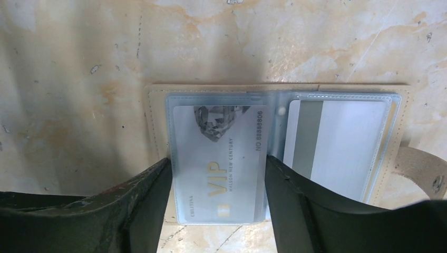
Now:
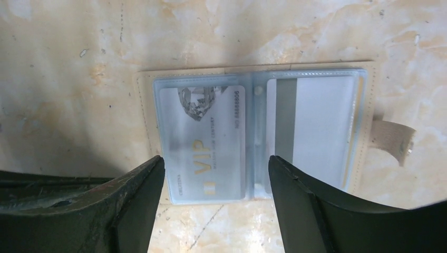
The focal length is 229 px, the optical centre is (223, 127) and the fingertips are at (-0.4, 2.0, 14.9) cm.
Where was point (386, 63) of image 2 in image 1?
[426, 89]
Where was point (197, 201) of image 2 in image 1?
[210, 222]
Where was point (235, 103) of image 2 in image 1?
[257, 124]
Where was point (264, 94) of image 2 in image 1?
[286, 115]
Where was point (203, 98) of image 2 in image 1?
[222, 118]
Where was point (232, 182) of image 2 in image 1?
[246, 204]
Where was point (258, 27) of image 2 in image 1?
[292, 47]
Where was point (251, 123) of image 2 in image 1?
[271, 145]
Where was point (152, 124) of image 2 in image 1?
[162, 141]
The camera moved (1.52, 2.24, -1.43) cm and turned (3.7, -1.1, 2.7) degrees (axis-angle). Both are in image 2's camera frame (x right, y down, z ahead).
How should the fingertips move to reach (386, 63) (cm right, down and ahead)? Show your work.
In image 1: (426, 89)
Lens distortion: small
With the camera's turn undone = (426, 89) rotated by (-3.7, 1.1, -2.7) degrees = (430, 94)
Disparity in x = 430 - 386 = 44 px
Pixels from centre = 430 - 223 = 207 px
Depth = (focal length × move right - pixels from centre × move ahead) / disparity = (229 × 1.52 - 207 × (-1.43)) / 44 = (348.08 - (-296.01)) / 44 = 644.09 / 44 = 14.6 cm
Right of the camera ≈ 10.5 cm
Down from the camera ≈ -4.2 cm
From the fingertips = (right, down, depth) - fingertips = (10.5, -4.2, 14.6) - (-0.4, 2.0, 14.9) = (10.9, -6.2, -0.3) cm
Between the fingers? no
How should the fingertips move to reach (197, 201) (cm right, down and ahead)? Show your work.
In image 1: (210, 222)
Lens distortion: small
With the camera's turn undone = (210, 222) rotated by (-3.7, 1.1, -2.7) degrees = (219, 240)
Disparity in y = 240 - 201 = 39 px
Pixels from centre = 240 - 127 = 113 px
Depth = (focal length × move down - pixels from centre × move ahead) / disparity = (229 × 2.24 - 113 × (-1.43)) / 39 = (512.96 - (-161.59)) / 39 = 674.55 / 39 = 17.3 cm
Right of the camera = (x - centre x) × depth / focal length = (197 - 223) × 17.3 / 229 = -2.0 cm
Down from the camera = (y - centre y) × depth / focal length = (201 - 127) × 17.3 / 229 = 5.6 cm
From the fingertips = (right, down, depth) - fingertips = (-2.0, 5.6, 17.3) - (-0.4, 2.0, 14.9) = (-1.6, 3.6, 2.4) cm
Between the fingers? no
